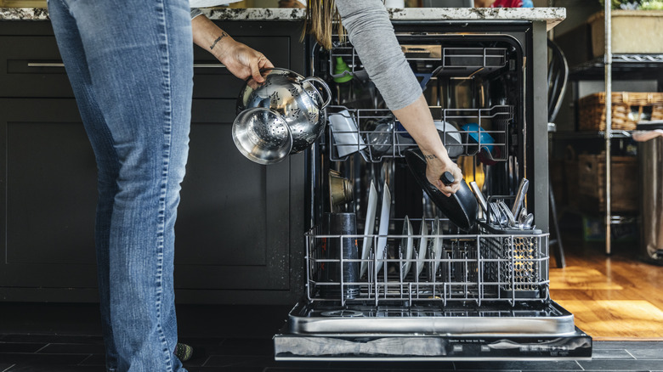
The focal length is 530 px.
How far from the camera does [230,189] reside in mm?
1525

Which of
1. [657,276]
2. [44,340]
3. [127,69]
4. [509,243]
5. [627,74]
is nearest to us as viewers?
[127,69]

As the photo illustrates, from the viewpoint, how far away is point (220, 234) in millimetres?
1527

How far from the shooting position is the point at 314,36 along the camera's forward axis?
1.40 meters

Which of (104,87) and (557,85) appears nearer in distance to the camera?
(104,87)

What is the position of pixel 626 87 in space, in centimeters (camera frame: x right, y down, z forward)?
(177, -59, 321)

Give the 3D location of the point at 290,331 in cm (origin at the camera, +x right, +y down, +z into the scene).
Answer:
(-8, 27, 100)

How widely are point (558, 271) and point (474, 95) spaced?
3.35 feet

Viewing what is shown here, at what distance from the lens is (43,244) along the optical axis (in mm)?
1562

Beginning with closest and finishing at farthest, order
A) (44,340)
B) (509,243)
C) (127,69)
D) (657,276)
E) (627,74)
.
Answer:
(127,69), (509,243), (44,340), (657,276), (627,74)

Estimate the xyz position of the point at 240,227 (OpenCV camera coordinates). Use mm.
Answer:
(-260, 117, 1521)

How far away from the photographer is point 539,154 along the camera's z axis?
1.40 metres

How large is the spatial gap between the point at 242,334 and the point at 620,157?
235cm

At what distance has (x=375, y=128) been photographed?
5.07 ft

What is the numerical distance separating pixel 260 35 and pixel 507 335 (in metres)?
1.01

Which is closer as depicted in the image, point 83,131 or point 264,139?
point 264,139

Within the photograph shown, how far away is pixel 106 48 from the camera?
78 cm

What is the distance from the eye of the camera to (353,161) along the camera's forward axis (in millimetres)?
1816

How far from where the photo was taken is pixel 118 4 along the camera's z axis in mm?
776

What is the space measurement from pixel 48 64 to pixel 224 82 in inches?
20.3

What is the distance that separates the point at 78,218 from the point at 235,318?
0.54 m

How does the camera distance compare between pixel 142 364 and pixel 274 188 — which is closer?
pixel 142 364

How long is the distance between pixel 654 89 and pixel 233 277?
2.88m
